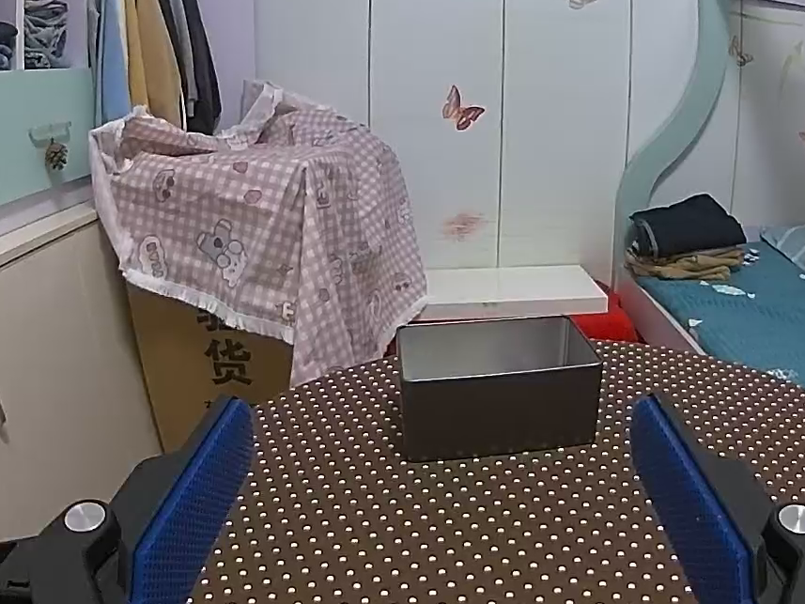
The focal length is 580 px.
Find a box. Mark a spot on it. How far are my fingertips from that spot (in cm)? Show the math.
Where the fingertips would meet: at (444, 400), depth ≈ 13.1 cm
Box: at (508, 383), depth ≈ 39.1 cm
Forward = object depth - fingertip depth = 39.1 - 13.1 = 26.0 cm
Right of the fingertips ≈ 4.3 cm
Down from the fingertips ≈ 5.8 cm
Straight-line distance = √(forward² + right² + down²) = √(26.0² + 4.3² + 5.8²) = 27.0 cm
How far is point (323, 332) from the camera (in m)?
1.009
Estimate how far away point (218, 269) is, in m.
1.030
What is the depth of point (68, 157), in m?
1.012
